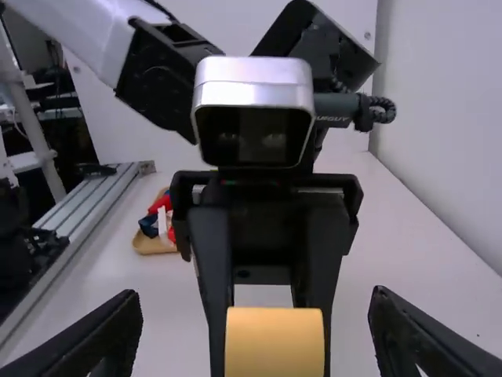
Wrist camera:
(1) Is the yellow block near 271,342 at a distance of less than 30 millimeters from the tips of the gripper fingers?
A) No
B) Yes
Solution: B)
